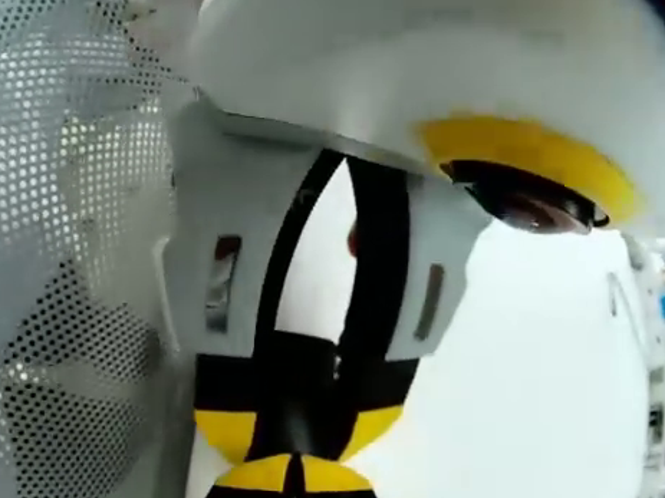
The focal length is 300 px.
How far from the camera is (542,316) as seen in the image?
24.4cm

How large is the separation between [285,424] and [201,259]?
81 millimetres

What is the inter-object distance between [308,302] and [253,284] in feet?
0.281

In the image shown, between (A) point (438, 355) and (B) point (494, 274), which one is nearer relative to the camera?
(A) point (438, 355)

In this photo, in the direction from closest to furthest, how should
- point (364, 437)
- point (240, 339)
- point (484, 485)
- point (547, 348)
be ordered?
point (240, 339), point (364, 437), point (484, 485), point (547, 348)

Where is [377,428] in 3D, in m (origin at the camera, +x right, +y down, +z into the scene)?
(0.019, 0.068, 0.102)

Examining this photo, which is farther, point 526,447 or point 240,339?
point 526,447

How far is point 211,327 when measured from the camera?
2.81 inches

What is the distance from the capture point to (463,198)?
0.081 m

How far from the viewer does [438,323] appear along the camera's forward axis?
0.309ft

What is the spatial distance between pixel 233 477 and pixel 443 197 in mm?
102

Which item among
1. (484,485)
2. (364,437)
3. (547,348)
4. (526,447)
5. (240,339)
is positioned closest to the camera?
(240,339)

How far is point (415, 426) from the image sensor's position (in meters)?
0.148

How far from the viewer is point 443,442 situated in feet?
0.490

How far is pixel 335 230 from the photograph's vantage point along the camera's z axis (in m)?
0.182

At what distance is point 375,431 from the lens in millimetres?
102

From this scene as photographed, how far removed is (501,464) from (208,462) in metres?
0.206

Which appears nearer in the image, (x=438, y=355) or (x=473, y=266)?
(x=438, y=355)

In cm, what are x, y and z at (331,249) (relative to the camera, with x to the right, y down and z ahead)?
(-0.1, 0.0, 17.5)

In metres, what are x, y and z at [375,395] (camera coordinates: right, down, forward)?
(0.016, 0.050, 0.096)

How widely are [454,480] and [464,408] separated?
4.9 cm

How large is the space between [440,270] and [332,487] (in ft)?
0.237

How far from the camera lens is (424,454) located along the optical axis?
0.142 m
